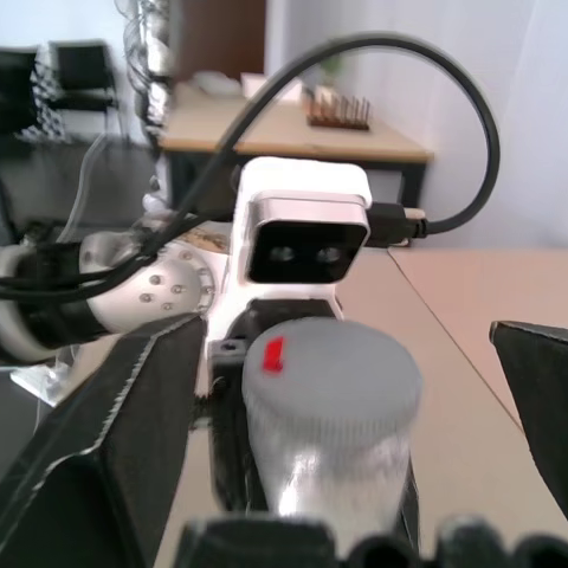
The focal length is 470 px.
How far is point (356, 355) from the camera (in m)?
0.12
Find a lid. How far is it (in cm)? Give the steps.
Location: (333, 381)
Endpoints: (243, 367), (419, 396)
Size in the image = √((419 − 243)² + (396 − 367)²) = 178 px
True size ≈ 4.4 cm
Depth = focal length × true size / size in the image = 470 × 4.4 / 178 = 11.6 cm
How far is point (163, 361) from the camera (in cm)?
7.8
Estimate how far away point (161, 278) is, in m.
0.25
